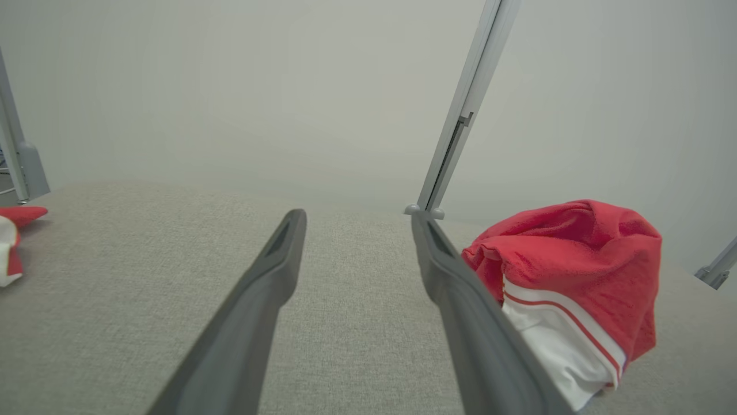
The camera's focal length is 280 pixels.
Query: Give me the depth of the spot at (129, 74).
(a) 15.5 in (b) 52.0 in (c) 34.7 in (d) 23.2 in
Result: (d)
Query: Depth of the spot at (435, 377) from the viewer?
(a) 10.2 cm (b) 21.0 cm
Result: (b)
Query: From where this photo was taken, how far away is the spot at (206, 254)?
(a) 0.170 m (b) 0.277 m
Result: (b)
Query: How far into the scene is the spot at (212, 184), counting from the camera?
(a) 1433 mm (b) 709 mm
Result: (b)
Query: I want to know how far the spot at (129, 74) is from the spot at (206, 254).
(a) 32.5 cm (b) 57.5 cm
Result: (b)
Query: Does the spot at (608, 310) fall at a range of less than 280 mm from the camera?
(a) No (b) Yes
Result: (b)
